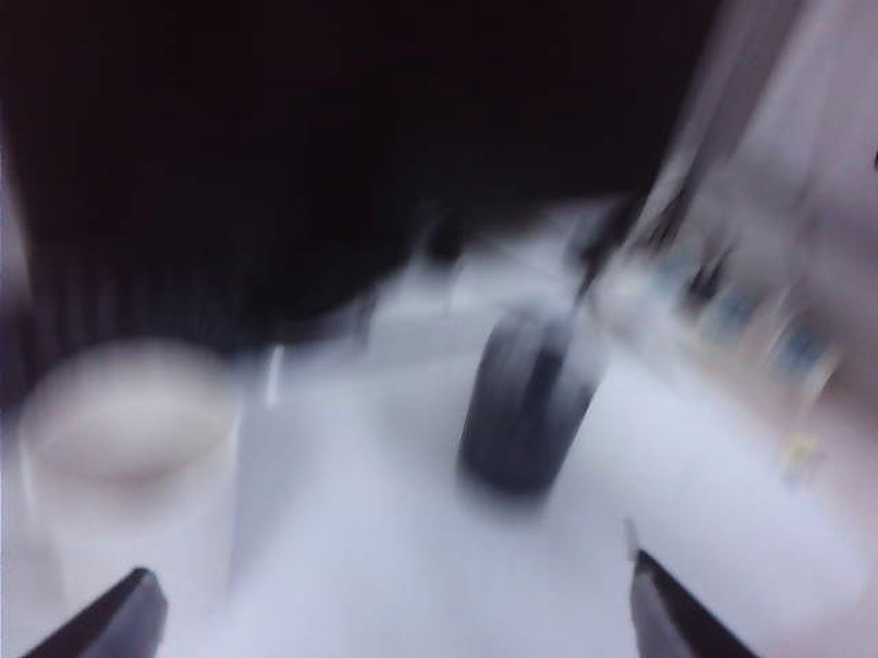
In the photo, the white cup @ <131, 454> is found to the left of the gripper.
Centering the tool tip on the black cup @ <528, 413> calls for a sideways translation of 5.2 cm to the right.
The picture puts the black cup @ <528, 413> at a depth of 36.1 cm.
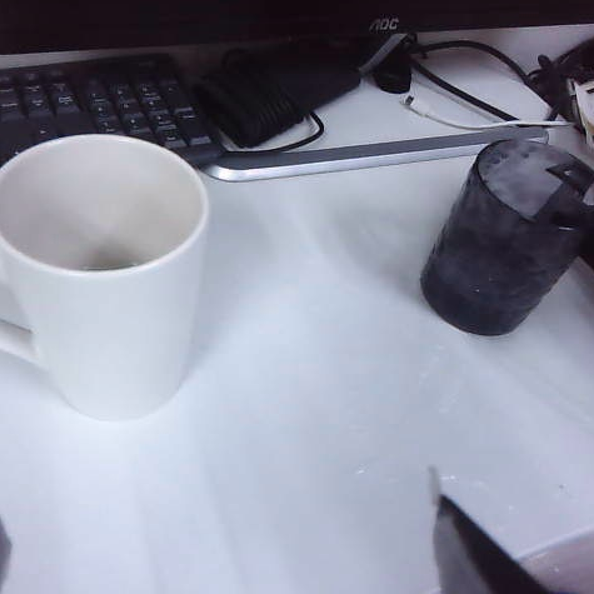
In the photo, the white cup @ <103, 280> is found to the left of the gripper.
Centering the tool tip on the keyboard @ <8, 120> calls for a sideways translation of 17.6 cm to the left.
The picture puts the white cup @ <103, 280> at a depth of 20.1 cm.
